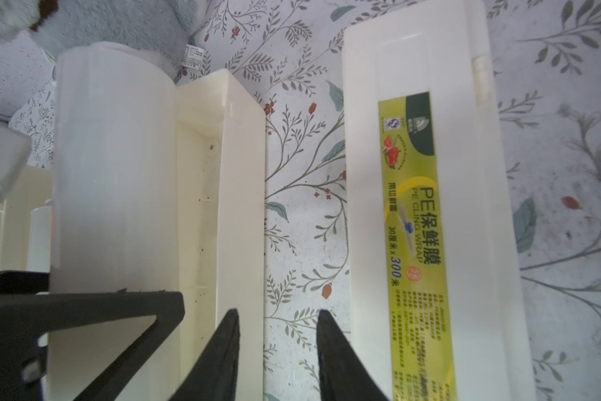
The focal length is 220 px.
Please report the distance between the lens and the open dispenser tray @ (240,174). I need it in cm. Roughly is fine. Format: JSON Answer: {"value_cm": 19}
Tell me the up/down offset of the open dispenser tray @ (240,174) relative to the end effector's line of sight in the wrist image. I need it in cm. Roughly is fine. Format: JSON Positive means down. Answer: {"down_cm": -2}
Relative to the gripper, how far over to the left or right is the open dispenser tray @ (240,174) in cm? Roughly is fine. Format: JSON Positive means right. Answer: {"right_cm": -3}
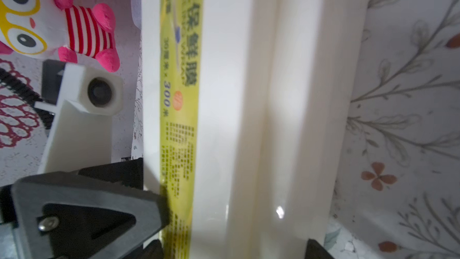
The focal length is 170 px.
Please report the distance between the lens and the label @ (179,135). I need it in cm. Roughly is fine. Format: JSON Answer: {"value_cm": 8}
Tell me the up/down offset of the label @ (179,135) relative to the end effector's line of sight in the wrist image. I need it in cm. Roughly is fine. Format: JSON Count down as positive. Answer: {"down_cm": -6}
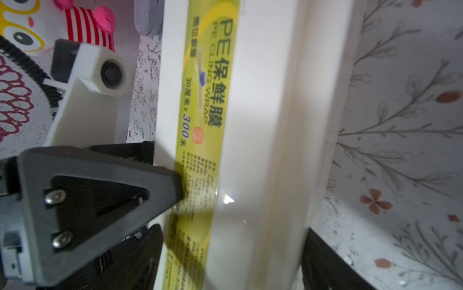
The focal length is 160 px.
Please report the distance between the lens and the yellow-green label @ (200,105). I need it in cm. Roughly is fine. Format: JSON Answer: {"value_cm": 8}
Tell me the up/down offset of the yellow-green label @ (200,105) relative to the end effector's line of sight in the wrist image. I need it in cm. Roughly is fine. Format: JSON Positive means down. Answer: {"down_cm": -7}
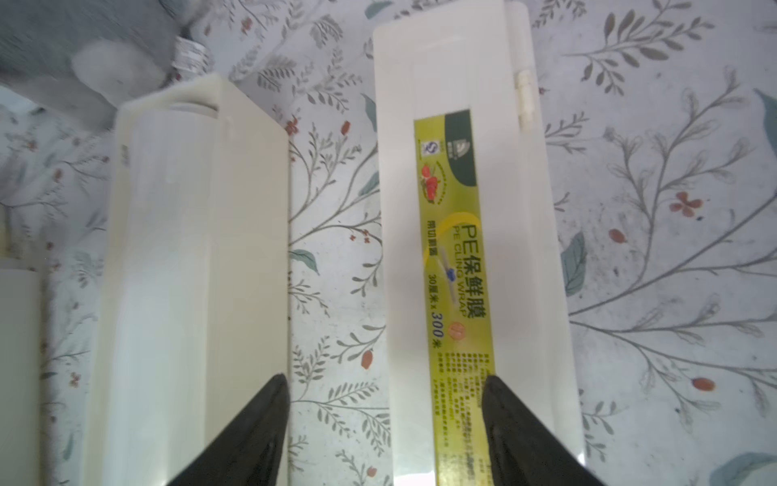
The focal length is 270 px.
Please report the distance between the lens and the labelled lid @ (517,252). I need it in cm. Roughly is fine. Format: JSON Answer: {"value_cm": 13}
